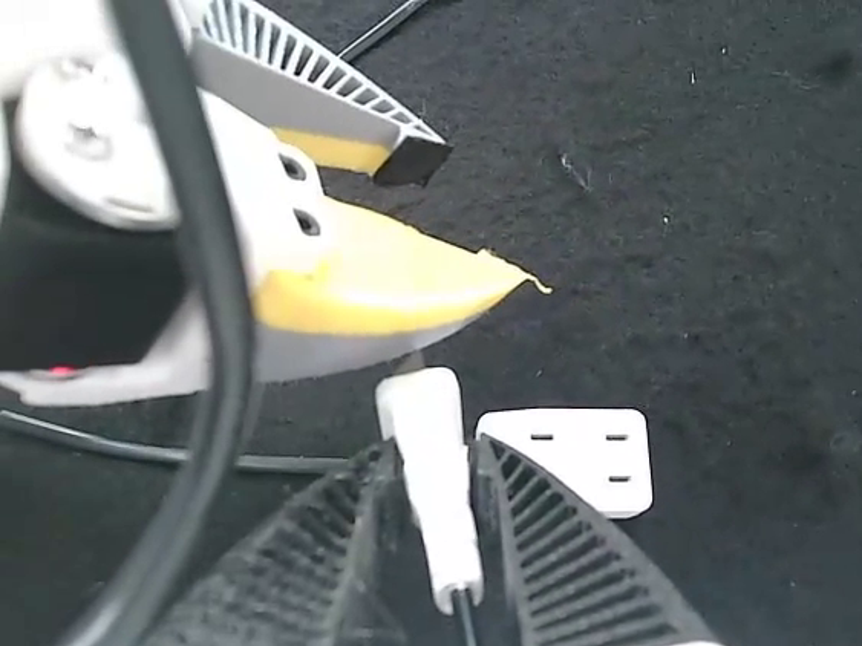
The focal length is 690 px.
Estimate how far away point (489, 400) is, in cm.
22.1
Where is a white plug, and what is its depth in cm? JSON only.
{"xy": [420, 404], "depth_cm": 12.0}
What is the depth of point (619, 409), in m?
0.223
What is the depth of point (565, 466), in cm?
19.6
